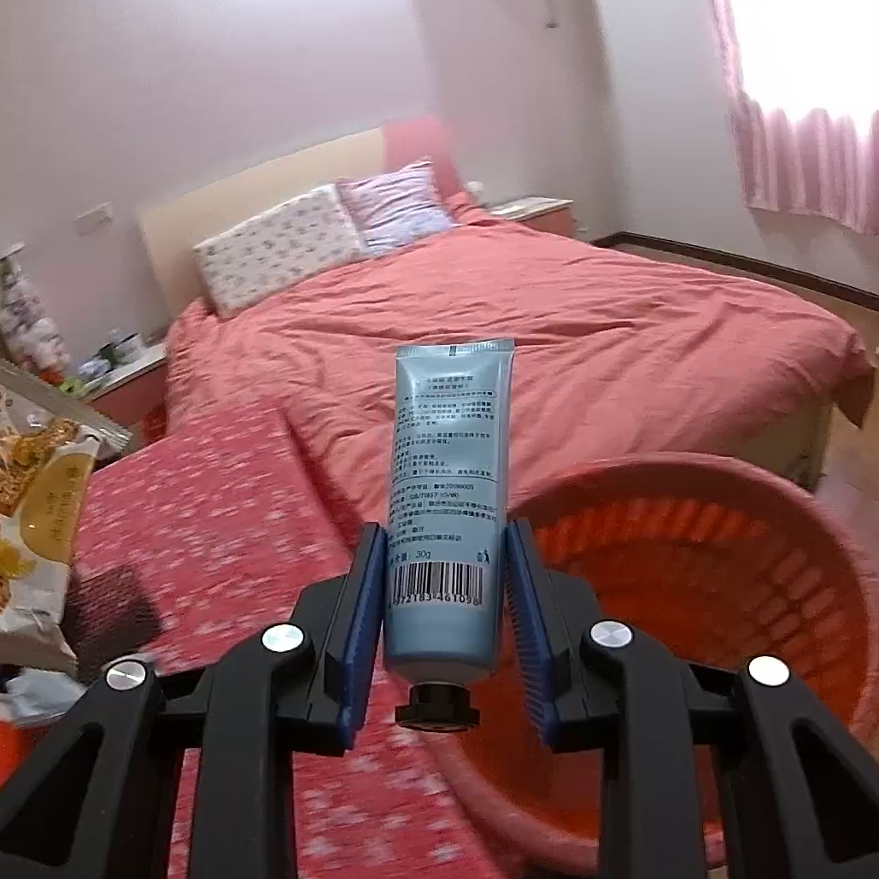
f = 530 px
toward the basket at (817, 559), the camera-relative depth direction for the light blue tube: farther
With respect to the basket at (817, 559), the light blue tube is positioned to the left in the frame.
